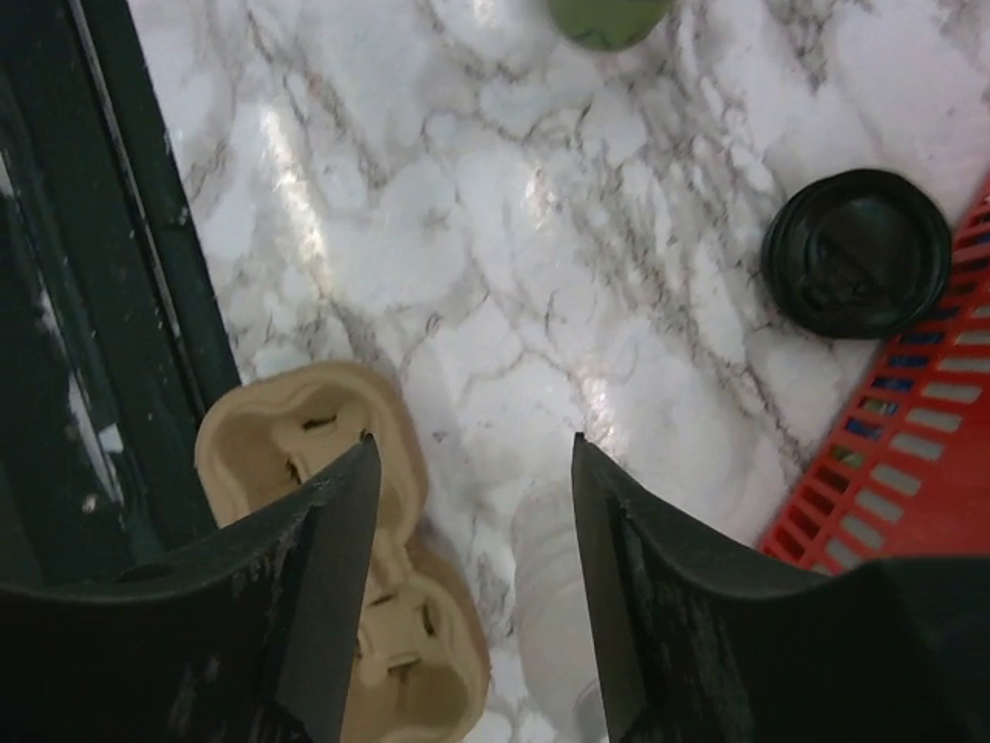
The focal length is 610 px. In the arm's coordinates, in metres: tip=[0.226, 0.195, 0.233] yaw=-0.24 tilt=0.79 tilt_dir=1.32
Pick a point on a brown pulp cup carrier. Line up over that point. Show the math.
Brown pulp cup carrier: at (273, 432)
Spot straight below the gripper: (484, 377)
Gap right in the picture ≈ -0.117 m
Gap up in the picture ≈ -0.027 m
Picture right, in the arm's axes = (cos(yaw), sin(yaw)) = (cos(-0.24), sin(-0.24)) = (0.971, -0.238)
Picture up, in the arm's axes = (-sin(yaw), cos(yaw)) = (0.238, 0.971)
Move = gap right × picture right + gap up × picture up = -0.117 × (0.971, -0.238) + (-0.027) × (0.238, 0.971) = (-0.120, 0.002) m
New position = tip + move = (0.226, 0.195) + (-0.120, 0.002) = (0.106, 0.197) m
Distance to move = √((-0.120)² + 0.002²) = 0.120 m
Lined up to begin with (within 0.02 m)? 0.120 ≥ 0.02, so no
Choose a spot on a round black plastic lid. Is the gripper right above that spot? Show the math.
Round black plastic lid: at (857, 248)
Spot straight below the gripper: (484, 377)
Gap right in the picture ≈ 0.211 m
Gap up in the picture ≈ 0.073 m
Picture right, in the arm's axes = (cos(yaw), sin(yaw)) = (cos(-0.24), sin(-0.24)) = (0.971, -0.238)
Picture up, in the arm's axes = (-sin(yaw), cos(yaw)) = (0.238, 0.971)
Move = gap right × picture right + gap up × picture up = 0.211 × (0.971, -0.238) + 0.073 × (0.238, 0.971) = (0.222, 0.021) m
New position = tip + move = (0.226, 0.195) + (0.222, 0.021) = (0.448, 0.216) m
Distance to move = √(0.222² + 0.021²) = 0.223 m
Lined up (within 0.02 m)? 0.223 ≥ 0.02, so no
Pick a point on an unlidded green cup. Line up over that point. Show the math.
Unlidded green cup: at (599, 23)
Spot straight below the gripper: (484, 377)
Gap right in the picture ≈ 0.063 m
Gap up in the picture ≈ 0.189 m
Picture right, in the arm's axes = (cos(yaw), sin(yaw)) = (cos(-0.24), sin(-0.24)) = (0.971, -0.238)
Picture up, in the arm's axes = (-sin(yaw), cos(yaw)) = (0.238, 0.971)
Move = gap right × picture right + gap up × picture up = 0.063 × (0.971, -0.238) + 0.189 × (0.238, 0.971) = (0.106, 0.169) m
New position = tip + move = (0.226, 0.195) + (0.106, 0.169) = (0.332, 0.364) m
Distance to move = √(0.106² + 0.169²) = 0.199 m
Lined up to begin with (within 0.02 m)? 0.199 ≥ 0.02, so no
